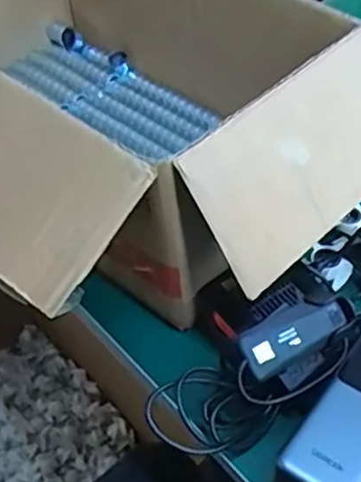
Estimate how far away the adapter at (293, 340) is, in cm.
43.4
